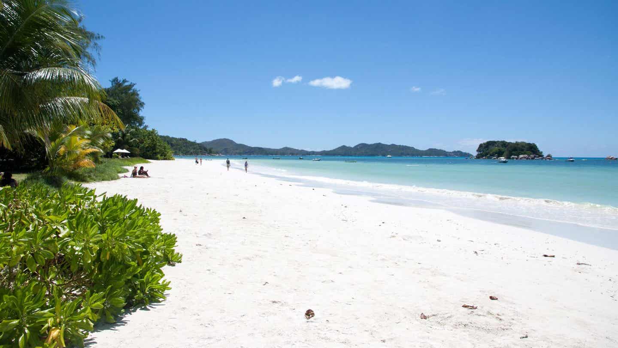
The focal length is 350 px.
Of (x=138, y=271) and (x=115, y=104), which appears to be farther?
(x=115, y=104)

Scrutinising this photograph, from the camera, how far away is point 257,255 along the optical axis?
5059 millimetres

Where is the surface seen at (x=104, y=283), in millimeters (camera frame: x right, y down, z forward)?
(-1597, 854, 2717)

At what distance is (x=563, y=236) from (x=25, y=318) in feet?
31.1

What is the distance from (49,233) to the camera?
2322 millimetres

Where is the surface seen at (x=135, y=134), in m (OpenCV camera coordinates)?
(-24.32, -5.50, 48.84)

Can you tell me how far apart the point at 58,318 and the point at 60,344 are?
190 mm

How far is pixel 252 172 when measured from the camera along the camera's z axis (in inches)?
1460

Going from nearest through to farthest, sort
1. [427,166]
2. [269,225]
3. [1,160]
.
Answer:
[269,225] → [1,160] → [427,166]

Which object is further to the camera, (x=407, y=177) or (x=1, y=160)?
(x=407, y=177)

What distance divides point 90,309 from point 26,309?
384 millimetres

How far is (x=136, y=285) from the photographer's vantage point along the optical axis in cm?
315

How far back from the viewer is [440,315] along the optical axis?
11.0 feet

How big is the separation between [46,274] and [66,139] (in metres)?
13.8

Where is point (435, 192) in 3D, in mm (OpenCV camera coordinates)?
(6445, 952, 17781)

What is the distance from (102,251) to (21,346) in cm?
73

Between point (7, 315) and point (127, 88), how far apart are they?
59610mm

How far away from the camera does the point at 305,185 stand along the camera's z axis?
20.9m

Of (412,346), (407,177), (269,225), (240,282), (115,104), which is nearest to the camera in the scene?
(412,346)

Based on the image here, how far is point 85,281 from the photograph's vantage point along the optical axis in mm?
2633

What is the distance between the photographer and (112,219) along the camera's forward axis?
2971 millimetres

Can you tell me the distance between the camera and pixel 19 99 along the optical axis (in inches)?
300

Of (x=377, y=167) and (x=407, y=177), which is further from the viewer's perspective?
(x=377, y=167)
